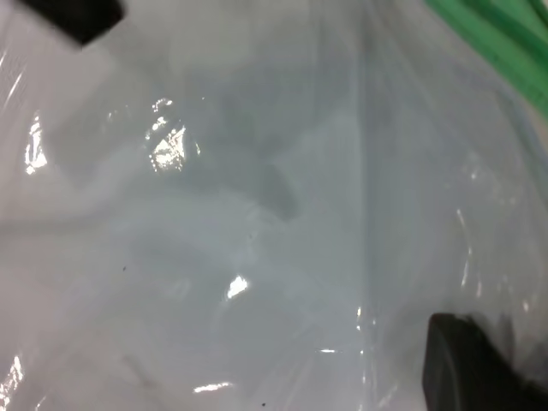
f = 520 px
With point column 499, row 386 as zero, what's the depth of point column 436, row 331? (Unit: mm) Leave out the unit. 20
What's the z-distance of point column 518, row 385 from the camera? (Unit: mm) Leave out the unit. 114
Estimate the distance that separates point column 23, row 306 and point column 12, row 152. (Unit: mm) Leave out the unit. 63
Can you tell how far point column 12, row 152 is from the camera? (Unit: mm) Leave out the unit. 215
point column 23, row 306 or point column 23, row 16 nearer to camera point column 23, row 306
How far is point column 56, row 394 from where the picture was taken? (Unit: mm) Leave out the unit. 181
I'd like to know the distance between point column 518, row 385 and point column 56, row 394. (Unit: mm) Leave out the unit. 146
